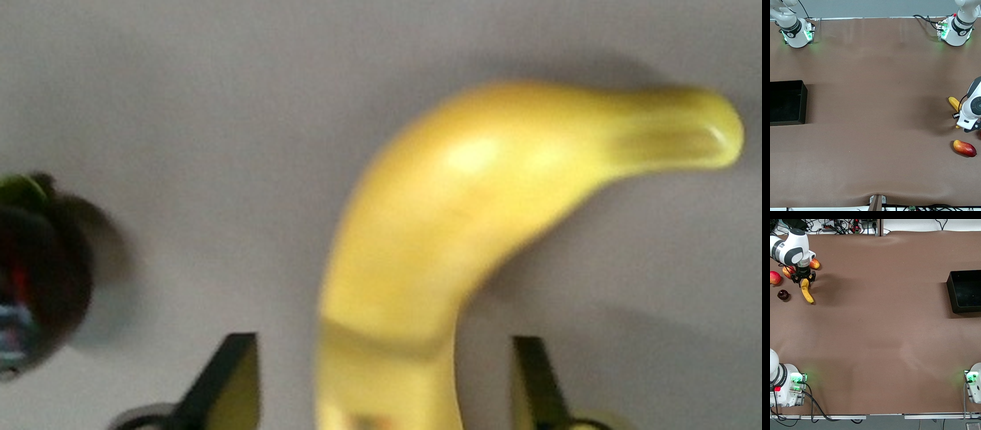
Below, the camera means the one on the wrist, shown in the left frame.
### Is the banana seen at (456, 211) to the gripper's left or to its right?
Right.

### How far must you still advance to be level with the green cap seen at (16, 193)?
About 64 mm.

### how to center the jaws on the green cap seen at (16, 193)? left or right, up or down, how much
Left 125 mm / up 37 mm.

